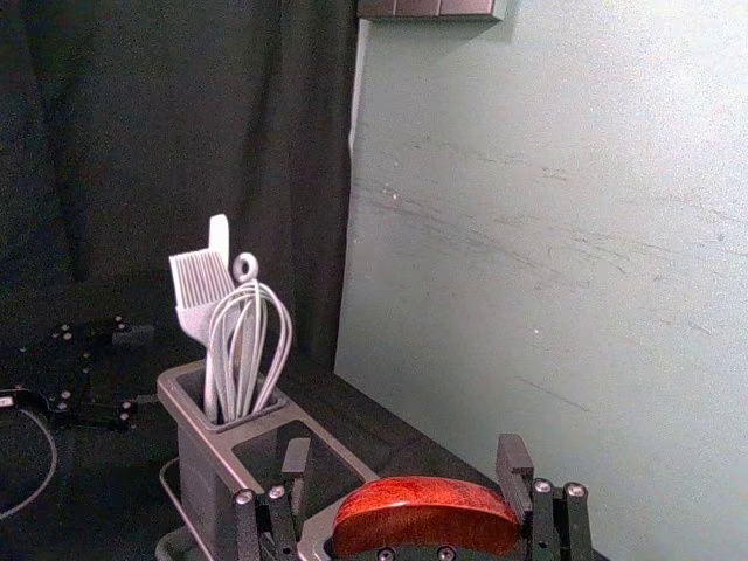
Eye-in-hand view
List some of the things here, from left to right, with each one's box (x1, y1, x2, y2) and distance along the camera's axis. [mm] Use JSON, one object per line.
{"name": "black curtain", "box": [0, 0, 356, 367], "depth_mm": 716}
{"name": "gray utensil holder", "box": [158, 361, 376, 561], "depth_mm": 244}
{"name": "white whisk", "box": [208, 254, 292, 423], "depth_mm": 245}

